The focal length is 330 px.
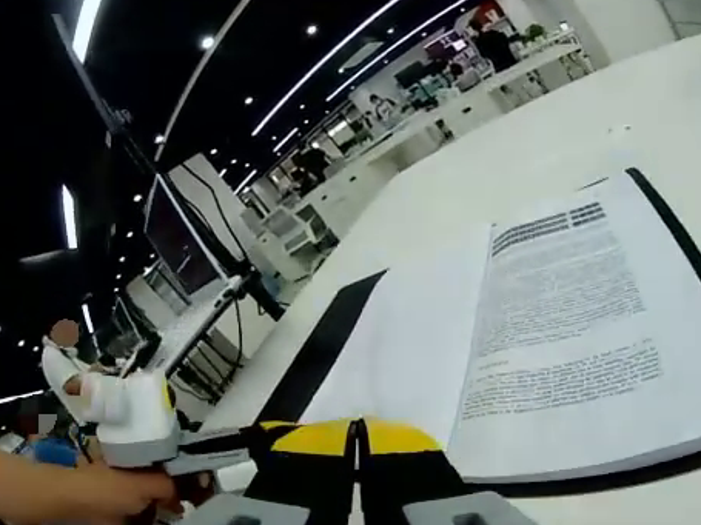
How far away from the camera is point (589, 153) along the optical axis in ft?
1.147

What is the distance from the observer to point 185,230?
540 millimetres

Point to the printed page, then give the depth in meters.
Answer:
(584, 319), 0.172 meters

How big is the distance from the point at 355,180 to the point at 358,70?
13.795 feet

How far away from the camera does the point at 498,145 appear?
659 millimetres

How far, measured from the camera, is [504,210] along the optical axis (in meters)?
0.398

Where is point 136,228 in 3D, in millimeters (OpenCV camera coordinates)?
(-3757, -649, 4822)

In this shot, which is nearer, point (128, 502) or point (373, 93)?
point (128, 502)

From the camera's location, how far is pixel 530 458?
0.128 meters

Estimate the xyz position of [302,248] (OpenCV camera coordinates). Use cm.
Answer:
(-51.3, -15.1, 348.2)

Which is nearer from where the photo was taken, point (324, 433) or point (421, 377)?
point (324, 433)

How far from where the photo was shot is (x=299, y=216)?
3.409 metres

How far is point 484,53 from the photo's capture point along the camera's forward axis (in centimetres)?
343.5

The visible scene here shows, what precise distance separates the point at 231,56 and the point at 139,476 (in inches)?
173.40

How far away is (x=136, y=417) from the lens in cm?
17.6

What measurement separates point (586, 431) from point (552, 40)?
17.401ft

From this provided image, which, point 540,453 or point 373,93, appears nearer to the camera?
point 540,453

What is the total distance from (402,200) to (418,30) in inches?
250.85
